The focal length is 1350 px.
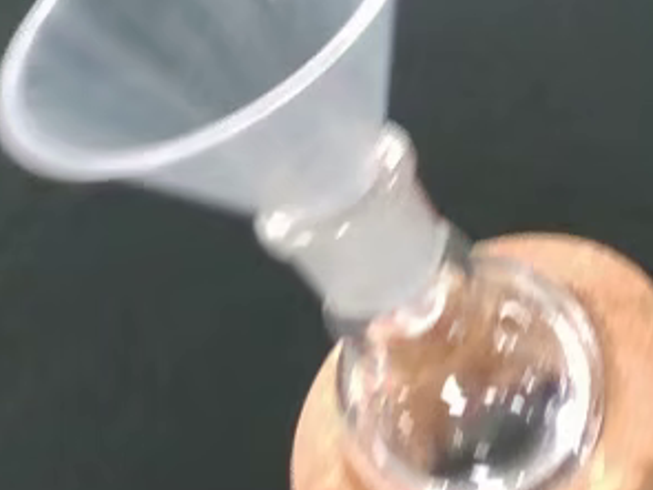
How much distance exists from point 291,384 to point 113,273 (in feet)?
0.270

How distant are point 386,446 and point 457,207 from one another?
0.349ft

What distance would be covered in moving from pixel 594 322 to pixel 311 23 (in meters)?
0.082

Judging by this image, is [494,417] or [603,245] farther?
[603,245]

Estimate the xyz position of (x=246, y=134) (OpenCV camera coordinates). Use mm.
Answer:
(-10, -14, 177)

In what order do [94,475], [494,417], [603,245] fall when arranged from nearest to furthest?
[494,417] < [603,245] < [94,475]

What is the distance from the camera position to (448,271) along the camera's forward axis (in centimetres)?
22.7

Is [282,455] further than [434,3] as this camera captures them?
No

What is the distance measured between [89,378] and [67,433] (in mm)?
17

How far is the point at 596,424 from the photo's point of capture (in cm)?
23.6

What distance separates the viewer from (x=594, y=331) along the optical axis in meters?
0.248

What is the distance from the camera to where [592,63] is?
348 millimetres

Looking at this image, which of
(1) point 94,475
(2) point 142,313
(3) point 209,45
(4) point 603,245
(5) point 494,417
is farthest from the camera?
(2) point 142,313

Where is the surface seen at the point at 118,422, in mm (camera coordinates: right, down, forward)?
(-51, 44, 344)

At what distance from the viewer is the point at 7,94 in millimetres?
192

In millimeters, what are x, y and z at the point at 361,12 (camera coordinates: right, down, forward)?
(5, -30, 174)

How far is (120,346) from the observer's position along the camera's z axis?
362 millimetres

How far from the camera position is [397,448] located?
24.2cm

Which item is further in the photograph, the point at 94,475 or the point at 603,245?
the point at 94,475

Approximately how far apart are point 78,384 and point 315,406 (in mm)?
109

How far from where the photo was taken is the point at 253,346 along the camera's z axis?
1.112ft

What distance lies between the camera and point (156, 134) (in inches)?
7.92

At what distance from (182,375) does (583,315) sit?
128mm
